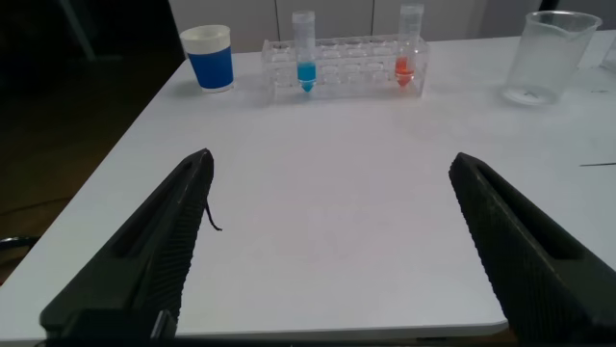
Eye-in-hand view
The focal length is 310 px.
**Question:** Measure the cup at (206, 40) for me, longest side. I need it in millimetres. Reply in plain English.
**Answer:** The object referred to as the cup at (206, 40) is roughly 104 millimetres long.

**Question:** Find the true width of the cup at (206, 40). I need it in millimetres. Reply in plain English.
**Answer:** The cup at (206, 40) is approximately 63 millimetres in width.

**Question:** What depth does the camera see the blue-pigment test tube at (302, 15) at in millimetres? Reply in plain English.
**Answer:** The estimated depth of the blue-pigment test tube at (302, 15) from the camera is 421 millimetres.

